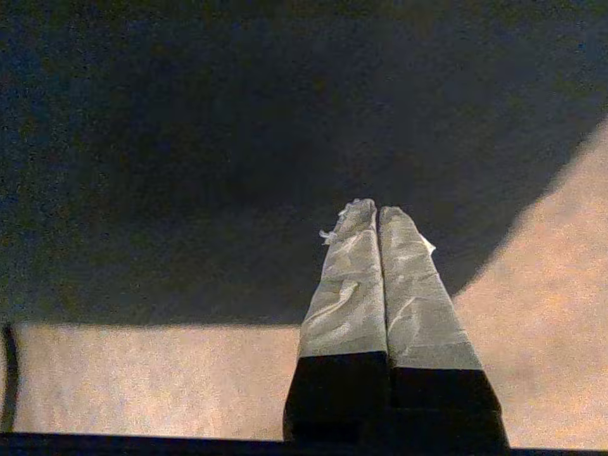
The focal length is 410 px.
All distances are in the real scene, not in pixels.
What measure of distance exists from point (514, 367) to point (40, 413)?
17.74 inches

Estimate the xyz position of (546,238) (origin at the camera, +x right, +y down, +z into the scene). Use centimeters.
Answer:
(27.8, 1.2, 45.3)

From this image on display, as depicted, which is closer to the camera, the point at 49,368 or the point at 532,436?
the point at 49,368

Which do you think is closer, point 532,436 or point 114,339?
point 114,339

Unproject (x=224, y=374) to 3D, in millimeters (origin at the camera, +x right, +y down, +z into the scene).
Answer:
(-69, 128, 363)

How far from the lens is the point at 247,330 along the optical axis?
0.369m

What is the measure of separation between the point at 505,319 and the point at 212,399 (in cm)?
31.4

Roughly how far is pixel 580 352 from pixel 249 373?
0.390 m

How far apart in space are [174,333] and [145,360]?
0.030 metres

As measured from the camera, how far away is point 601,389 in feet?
1.552

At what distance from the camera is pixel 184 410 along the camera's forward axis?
0.355 m

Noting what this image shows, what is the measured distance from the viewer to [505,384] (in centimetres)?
43.8

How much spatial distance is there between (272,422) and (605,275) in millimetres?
426

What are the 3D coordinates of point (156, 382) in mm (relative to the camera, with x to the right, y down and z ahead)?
(-122, 128, 350)

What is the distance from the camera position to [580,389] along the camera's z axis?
46.4 cm

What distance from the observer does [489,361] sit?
433mm

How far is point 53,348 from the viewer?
0.331 meters

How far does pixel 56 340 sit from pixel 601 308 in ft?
1.879

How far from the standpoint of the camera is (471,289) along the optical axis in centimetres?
42.7

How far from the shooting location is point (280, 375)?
1.231 ft

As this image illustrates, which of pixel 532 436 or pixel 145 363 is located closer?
pixel 145 363
